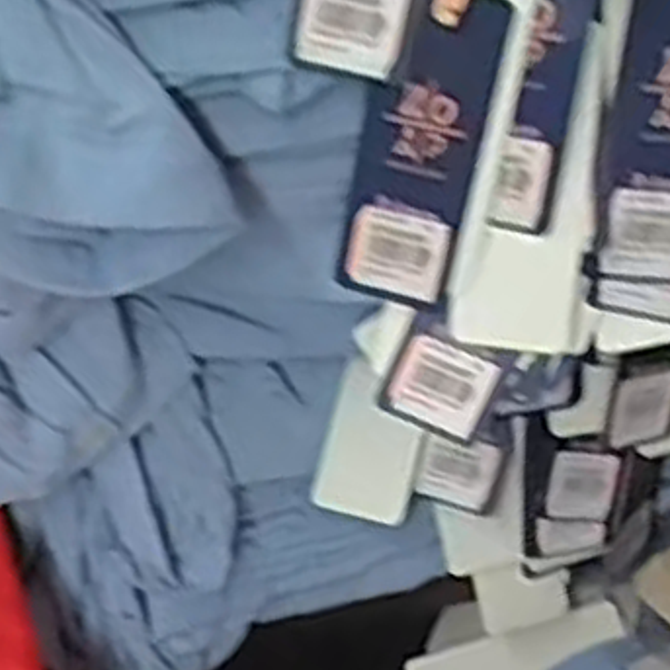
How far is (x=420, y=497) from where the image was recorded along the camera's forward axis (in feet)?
2.08

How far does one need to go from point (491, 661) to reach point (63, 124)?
387 millimetres

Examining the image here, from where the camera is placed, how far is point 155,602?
0.61 metres

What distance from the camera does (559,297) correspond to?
0.50m

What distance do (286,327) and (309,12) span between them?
168 millimetres

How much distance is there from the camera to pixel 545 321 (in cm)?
50.7

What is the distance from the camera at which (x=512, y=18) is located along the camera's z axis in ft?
1.52

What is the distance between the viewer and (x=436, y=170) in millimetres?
493

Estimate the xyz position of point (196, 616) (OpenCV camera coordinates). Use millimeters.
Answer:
(-68, 137, 619)

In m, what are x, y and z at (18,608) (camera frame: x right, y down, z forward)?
(-0.130, 0.112, 0.513)

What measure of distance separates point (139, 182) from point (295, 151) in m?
0.08

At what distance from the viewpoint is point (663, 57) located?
1.551ft

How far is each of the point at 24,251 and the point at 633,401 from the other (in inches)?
10.56

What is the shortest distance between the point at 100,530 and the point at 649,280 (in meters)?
0.27

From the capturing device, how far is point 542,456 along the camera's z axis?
0.61 metres

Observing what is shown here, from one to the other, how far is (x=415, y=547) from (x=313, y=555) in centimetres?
5.1

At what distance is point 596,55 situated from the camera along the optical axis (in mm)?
472

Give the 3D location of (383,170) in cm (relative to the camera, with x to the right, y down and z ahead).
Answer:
(1.7, -6.0, 49.8)
